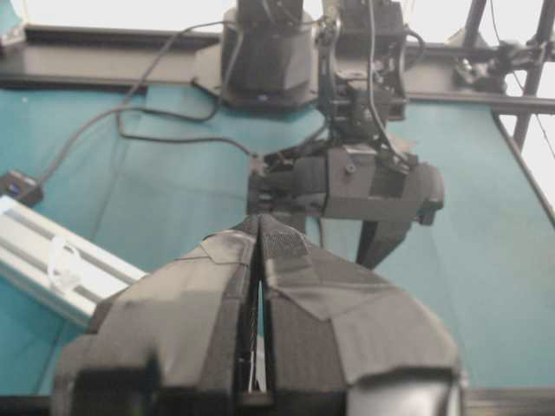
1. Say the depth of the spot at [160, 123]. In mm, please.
It's about 696mm away.
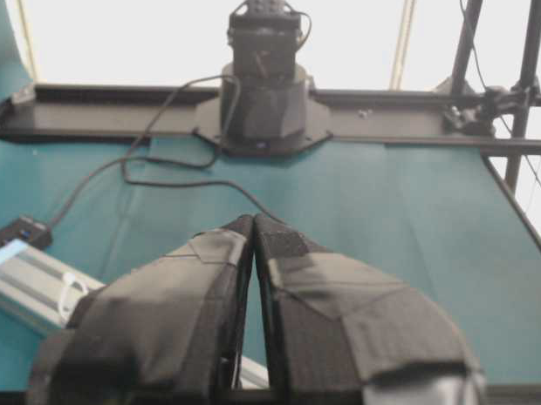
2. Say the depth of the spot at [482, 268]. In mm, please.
It's about 588mm away.
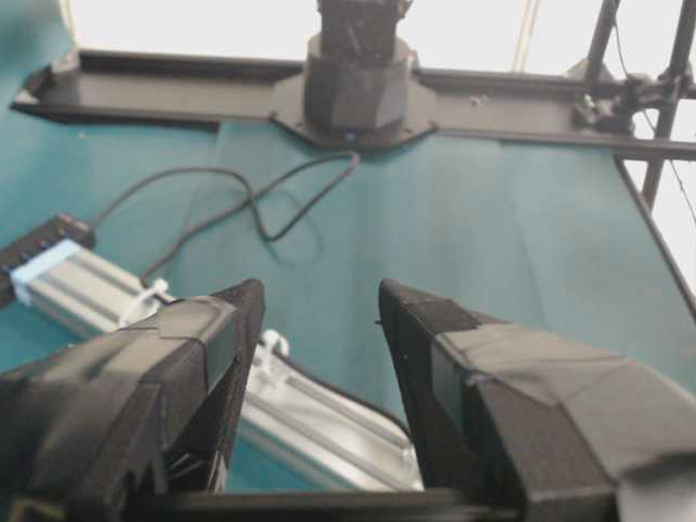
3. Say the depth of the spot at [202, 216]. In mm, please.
It's about 672mm away.
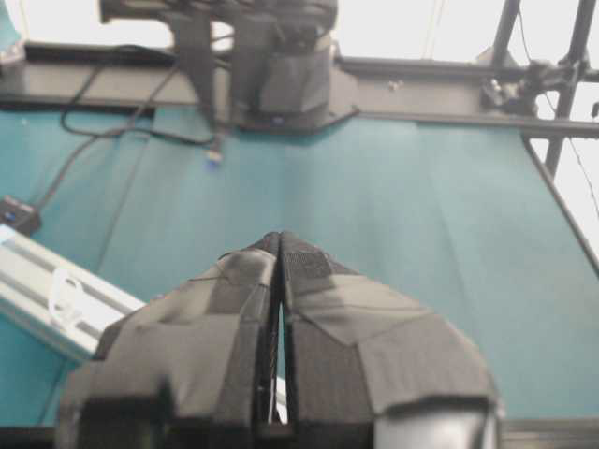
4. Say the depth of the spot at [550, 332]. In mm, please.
It's about 507mm away.
